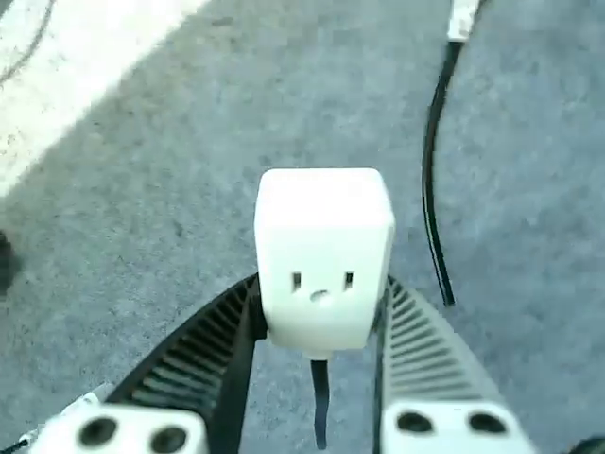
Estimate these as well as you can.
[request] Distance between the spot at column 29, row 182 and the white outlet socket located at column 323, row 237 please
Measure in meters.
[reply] 0.235
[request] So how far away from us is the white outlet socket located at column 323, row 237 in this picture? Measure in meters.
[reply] 0.101
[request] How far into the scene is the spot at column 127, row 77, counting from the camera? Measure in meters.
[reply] 0.230
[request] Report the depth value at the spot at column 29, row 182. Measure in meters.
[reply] 0.259
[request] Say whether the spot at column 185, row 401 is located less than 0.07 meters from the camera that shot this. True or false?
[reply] false
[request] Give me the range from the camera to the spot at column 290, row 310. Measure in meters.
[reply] 0.116
